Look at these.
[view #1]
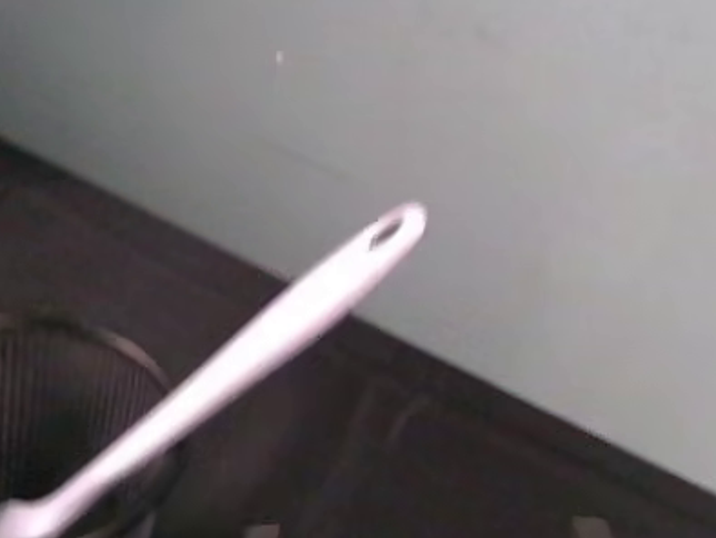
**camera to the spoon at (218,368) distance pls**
183 mm.

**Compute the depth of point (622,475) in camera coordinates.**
391 mm.

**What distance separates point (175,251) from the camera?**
447 mm.

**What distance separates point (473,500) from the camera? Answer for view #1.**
348 mm.

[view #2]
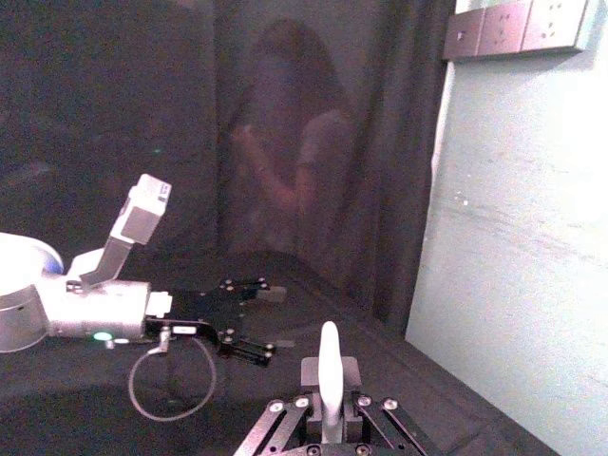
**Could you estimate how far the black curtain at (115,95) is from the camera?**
680 mm.

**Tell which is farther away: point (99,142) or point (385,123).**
Point (385,123).

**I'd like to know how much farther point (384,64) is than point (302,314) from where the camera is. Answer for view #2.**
167 mm.

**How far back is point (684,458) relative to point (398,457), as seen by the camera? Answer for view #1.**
386 mm.

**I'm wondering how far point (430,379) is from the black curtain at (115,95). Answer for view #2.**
708 mm.

